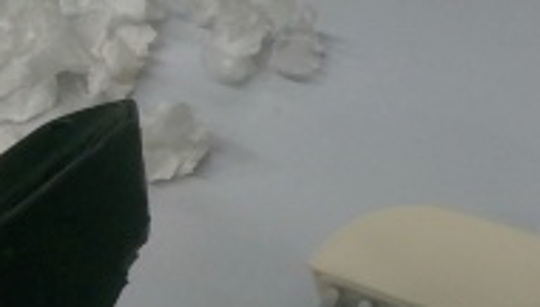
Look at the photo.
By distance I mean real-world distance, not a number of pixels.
How far would I have to move to get from pixel (464, 1) to pixel (174, 208) in a straight line? A rough figure will do. Answer: Approximately 153 mm.
Could you tell me how far apart pixel (305, 248) and pixel (490, 112) really are? A rough figure will do. Answer: Approximately 83 mm.
Distance of pixel (214, 44) relative to pixel (359, 135)? A rough figure will do. Answer: Approximately 74 mm.
depth of pixel (490, 112)
A rough figure will do. Answer: Approximately 215 mm.
Do you think pixel (464, 1) or pixel (174, 208) is closer to the camera? Answer: Pixel (174, 208).
